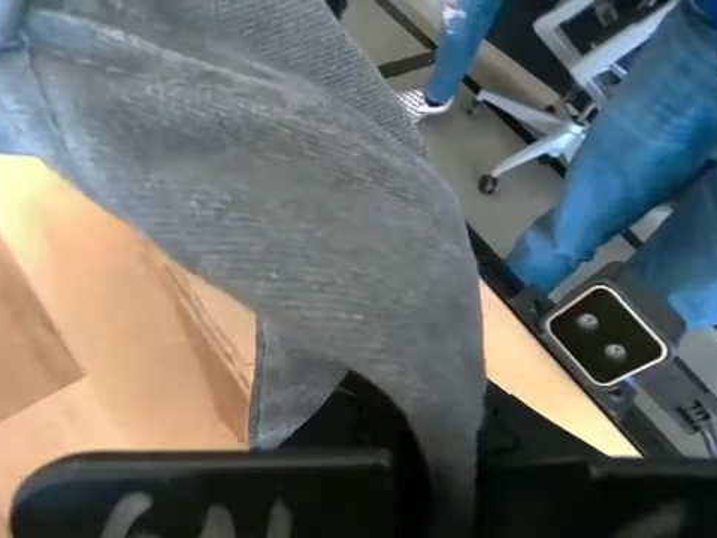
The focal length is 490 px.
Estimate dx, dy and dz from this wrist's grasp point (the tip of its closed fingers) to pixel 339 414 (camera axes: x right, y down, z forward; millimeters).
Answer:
(-16, 0, -42)

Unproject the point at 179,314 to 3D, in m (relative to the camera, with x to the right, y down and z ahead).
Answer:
(-0.075, 0.019, 0.204)

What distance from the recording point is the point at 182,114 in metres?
0.063

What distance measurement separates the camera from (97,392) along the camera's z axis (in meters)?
0.178

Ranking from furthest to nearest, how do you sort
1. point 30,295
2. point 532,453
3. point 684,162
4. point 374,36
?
point 374,36 > point 684,162 > point 30,295 > point 532,453

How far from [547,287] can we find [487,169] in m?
0.749

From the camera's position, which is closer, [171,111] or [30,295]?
[171,111]

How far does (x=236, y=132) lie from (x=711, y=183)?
76.2 cm

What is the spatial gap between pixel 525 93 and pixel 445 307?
2260mm

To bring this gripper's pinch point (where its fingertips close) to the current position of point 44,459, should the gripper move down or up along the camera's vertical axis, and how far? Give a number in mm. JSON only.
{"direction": "down", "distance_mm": 44}

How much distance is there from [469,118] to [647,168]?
3.980 feet

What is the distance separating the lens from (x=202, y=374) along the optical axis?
194mm

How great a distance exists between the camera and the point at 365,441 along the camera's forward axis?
6.0 cm

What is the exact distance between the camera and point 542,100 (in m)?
2.069

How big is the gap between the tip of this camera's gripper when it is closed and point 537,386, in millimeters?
158

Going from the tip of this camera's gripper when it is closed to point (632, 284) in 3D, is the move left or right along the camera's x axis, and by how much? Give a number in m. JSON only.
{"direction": "right", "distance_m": 0.114}

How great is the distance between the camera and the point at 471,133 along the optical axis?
178.8 cm

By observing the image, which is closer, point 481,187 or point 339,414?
point 339,414

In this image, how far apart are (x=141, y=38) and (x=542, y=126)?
192.2cm

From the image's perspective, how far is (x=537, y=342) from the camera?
0.840 feet

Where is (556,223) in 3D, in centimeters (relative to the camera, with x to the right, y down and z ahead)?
(38.6, -8.9, 92.9)

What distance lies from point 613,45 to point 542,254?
2.227 ft

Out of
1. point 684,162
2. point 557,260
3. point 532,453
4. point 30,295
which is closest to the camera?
point 532,453

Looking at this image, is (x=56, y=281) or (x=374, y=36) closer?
(x=56, y=281)

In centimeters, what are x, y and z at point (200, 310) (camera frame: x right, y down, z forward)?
(-6.7, 1.7, 20.7)

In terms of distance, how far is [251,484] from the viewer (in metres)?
0.034

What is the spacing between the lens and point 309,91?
0.073 meters
